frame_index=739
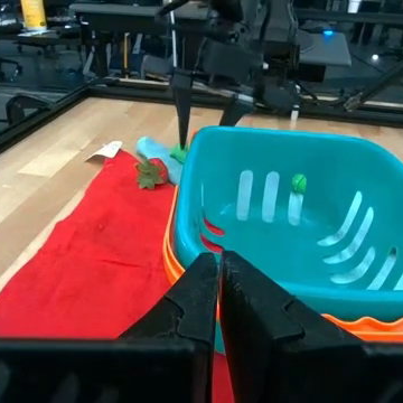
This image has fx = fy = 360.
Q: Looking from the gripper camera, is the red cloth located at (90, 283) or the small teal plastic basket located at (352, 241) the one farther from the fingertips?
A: small teal plastic basket
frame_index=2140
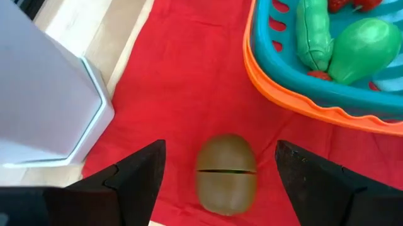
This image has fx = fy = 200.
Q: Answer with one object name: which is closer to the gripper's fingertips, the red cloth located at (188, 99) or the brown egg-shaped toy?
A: brown egg-shaped toy
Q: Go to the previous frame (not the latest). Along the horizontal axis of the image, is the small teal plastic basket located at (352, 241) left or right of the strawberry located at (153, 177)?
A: right
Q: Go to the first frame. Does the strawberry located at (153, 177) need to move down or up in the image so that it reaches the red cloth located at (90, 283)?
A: down
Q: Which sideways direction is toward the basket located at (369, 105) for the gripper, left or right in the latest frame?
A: right
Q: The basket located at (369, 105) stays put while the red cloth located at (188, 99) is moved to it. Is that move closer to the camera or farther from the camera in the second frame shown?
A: closer
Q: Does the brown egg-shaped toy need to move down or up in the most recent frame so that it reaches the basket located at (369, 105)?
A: up
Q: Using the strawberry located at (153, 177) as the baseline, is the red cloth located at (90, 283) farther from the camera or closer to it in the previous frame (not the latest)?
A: closer
